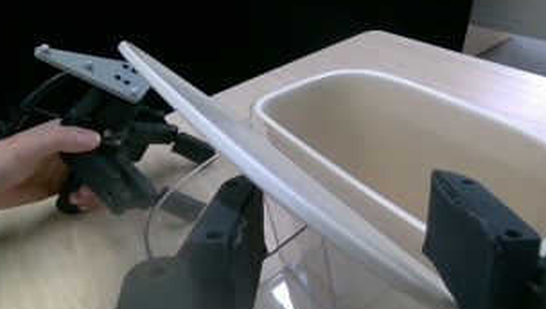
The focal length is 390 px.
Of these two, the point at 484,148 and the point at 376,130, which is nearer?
the point at 484,148

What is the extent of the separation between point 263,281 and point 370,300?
0.270ft

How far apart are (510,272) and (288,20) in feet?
3.34

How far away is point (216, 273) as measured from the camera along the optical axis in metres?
0.07

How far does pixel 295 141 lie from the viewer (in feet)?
0.61

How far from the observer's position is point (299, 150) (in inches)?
7.33

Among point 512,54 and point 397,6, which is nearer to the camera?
point 397,6

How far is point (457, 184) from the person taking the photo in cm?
8.9

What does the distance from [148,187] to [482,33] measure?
203.9 centimetres

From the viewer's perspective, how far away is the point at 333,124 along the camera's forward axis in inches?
9.80

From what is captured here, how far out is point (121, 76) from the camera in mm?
322

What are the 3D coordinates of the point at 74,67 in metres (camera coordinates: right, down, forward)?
(-0.140, -0.062, 0.298)

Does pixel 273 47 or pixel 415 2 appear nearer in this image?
pixel 273 47

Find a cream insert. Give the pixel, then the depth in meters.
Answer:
[401,142], 0.225 meters

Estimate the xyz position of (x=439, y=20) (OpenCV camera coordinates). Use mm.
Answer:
(570, -459, 1309)

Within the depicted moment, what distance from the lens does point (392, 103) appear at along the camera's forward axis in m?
0.22

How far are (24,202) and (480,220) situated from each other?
0.41m

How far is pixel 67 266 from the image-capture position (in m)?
0.35
